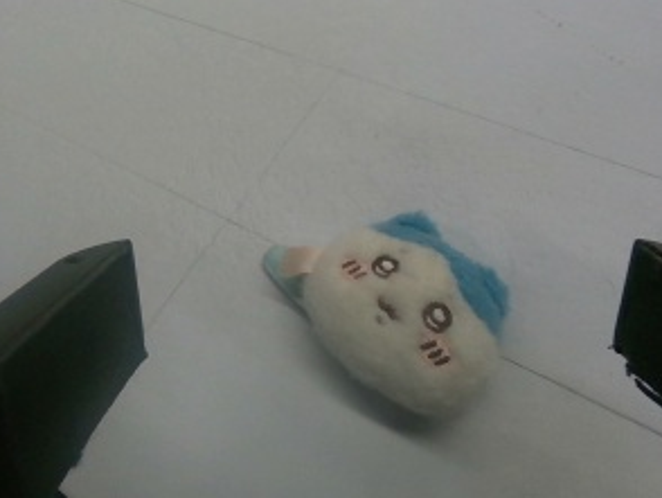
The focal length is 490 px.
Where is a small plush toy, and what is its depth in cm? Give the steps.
Location: (408, 321)
Opposite edges: (327, 246), (490, 377)
Size in pixels = √((490 − 327)² + (377 − 246)²) = 209 px
Physical size ≈ 6.2 cm
Distance from the camera = focal length × physical size / size in pixels = 490 × 6.2 / 209 = 14.5 cm
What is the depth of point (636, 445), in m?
0.149
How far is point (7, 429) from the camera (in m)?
0.056
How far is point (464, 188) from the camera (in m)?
0.198
